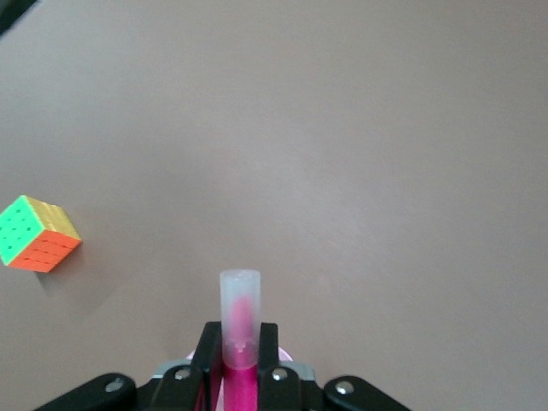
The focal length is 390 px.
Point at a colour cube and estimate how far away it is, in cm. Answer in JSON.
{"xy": [33, 234], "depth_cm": 41.6}
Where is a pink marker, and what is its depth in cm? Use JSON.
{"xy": [239, 284], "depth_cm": 14.7}
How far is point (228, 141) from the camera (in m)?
0.450
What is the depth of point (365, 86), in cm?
42.2
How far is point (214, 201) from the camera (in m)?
0.435
